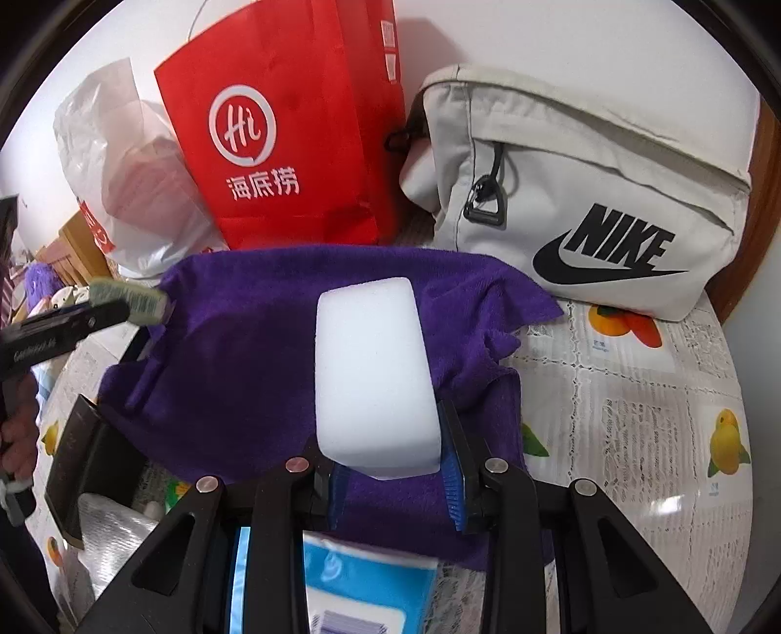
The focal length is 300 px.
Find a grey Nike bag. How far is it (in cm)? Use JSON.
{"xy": [586, 195], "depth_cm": 16.2}
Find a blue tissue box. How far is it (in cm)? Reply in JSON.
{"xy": [361, 585], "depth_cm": 8.3}
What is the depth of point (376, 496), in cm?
15.3
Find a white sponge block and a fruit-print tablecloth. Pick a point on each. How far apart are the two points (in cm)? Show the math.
White sponge block: at (371, 376), depth ≈ 7.9 cm
Fruit-print tablecloth: at (635, 415), depth ≈ 16.4 cm
Offset in the image plane ≈ 18.9 cm
Depth offset = 16.4 − 7.9 = 8.5 cm
Total distance = √(offset in the image plane² + depth offset²) = √(18.9² + 8.5²) = 20.7 cm
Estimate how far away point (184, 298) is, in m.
0.27
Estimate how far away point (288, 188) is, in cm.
24.2
